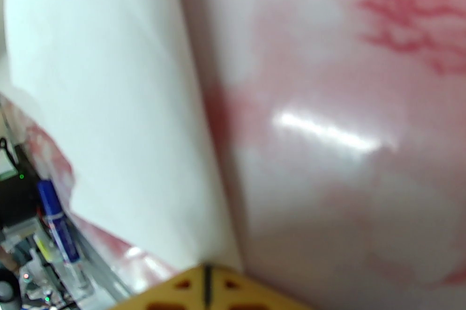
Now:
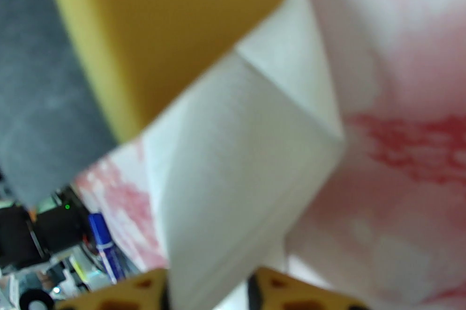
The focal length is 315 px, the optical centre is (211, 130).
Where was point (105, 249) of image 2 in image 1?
[55, 220]
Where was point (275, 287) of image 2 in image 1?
on the gripper
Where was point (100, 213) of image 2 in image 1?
[49, 180]
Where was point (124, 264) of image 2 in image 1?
[75, 237]
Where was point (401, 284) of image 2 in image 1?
[415, 253]
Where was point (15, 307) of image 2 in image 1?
out of view
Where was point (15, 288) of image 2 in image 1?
out of view
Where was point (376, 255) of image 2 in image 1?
[378, 208]
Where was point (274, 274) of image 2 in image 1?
on the gripper
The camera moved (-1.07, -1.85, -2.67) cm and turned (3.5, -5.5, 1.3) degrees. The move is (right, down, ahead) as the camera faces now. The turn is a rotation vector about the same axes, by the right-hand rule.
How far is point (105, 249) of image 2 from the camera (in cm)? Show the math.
Match in image 1: (55, 220)
Lens distortion: too large to triangulate
Depth by eye ≈ 29.0 cm
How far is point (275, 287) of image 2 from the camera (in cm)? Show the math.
Match in image 1: it moves with the camera, so can't triangulate
Depth by eye ≈ 7.4 cm
